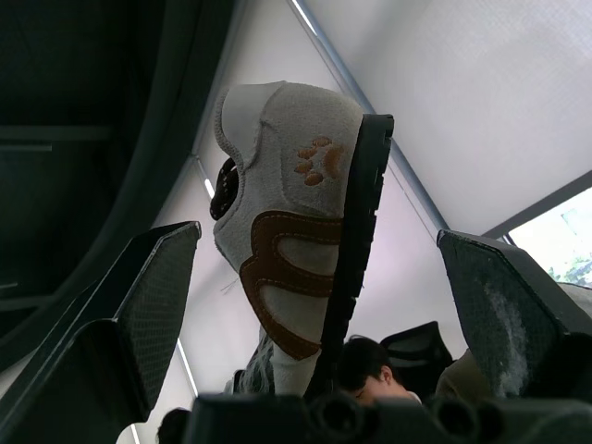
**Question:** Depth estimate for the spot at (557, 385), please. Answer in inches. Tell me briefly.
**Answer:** Approximately 2.5 inches.

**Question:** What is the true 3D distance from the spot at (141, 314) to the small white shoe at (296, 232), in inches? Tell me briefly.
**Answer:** About 2.6 inches, straight-line.

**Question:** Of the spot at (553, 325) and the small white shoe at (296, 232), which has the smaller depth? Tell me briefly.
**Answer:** The nearer one is the spot at (553, 325).

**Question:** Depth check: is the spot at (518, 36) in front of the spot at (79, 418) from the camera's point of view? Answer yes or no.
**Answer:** no

